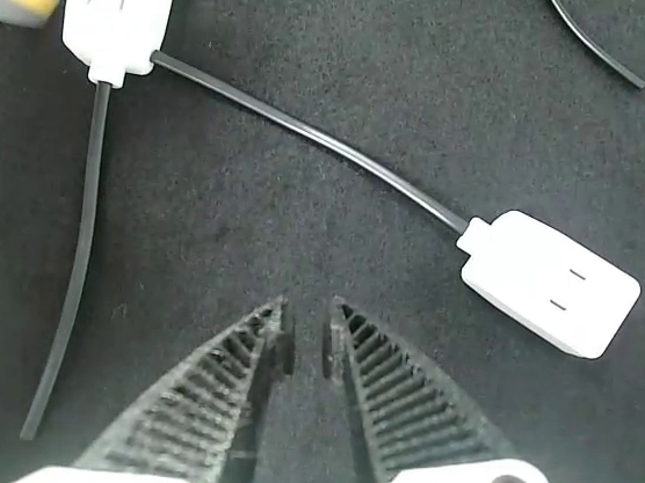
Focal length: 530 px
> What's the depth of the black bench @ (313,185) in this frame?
The black bench @ (313,185) sits about 0.19 m away.
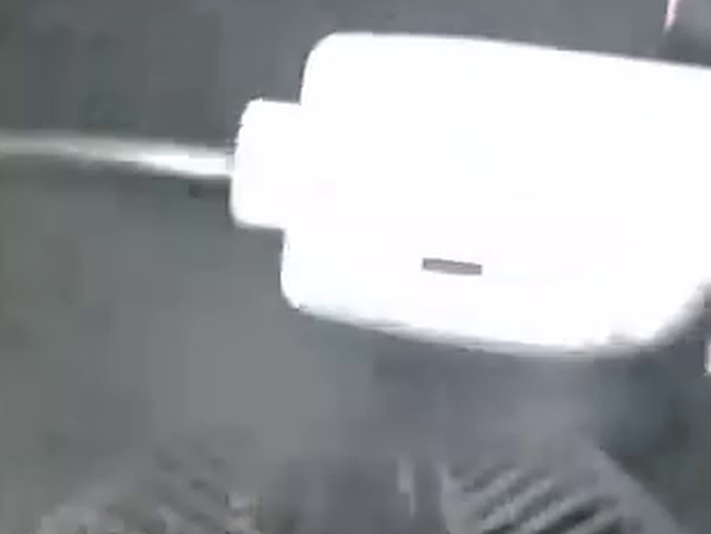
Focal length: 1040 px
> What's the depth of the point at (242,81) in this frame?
The point at (242,81) sits about 0.13 m away.
